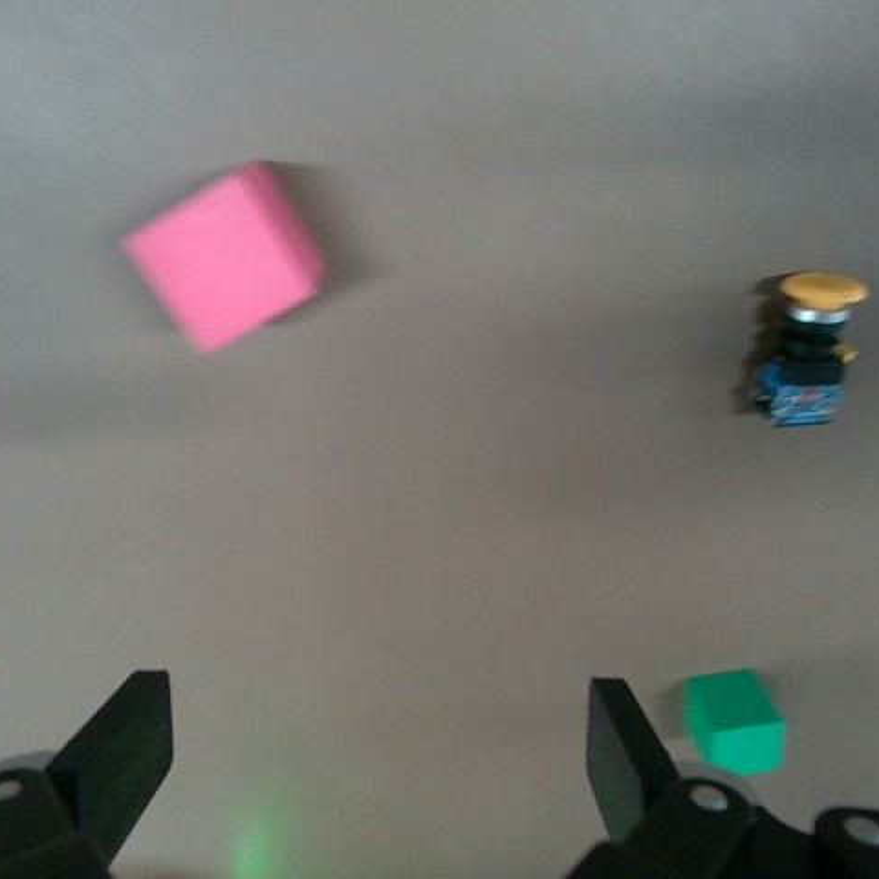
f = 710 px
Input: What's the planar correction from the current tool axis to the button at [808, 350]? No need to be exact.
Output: Right by 22 centimetres, up by 9 centimetres
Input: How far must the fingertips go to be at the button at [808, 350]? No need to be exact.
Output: Around 32 centimetres
